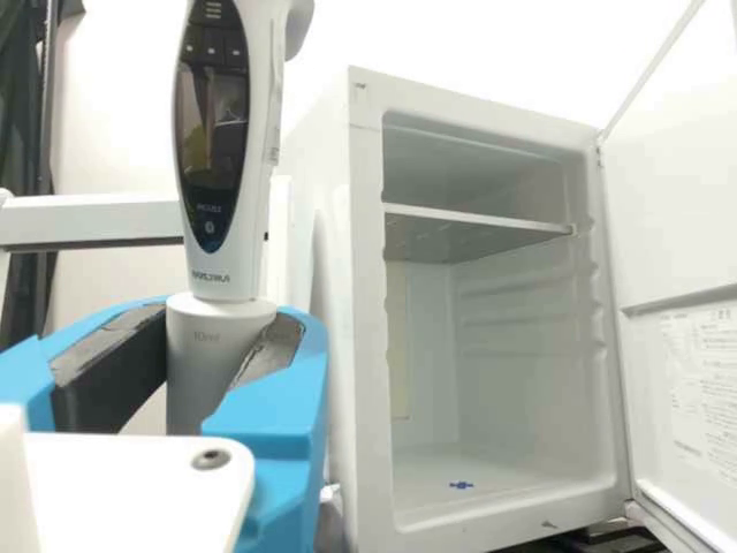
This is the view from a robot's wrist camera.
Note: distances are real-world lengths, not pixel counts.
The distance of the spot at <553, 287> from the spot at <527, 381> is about 12.6 cm.
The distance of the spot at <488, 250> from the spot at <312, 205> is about 27.5 cm.
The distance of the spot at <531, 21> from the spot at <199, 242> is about 78.7 cm.
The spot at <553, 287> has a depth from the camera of 60.7 cm.
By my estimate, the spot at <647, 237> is 46.0 cm from the camera.
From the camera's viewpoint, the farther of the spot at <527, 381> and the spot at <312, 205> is the spot at <527, 381>.
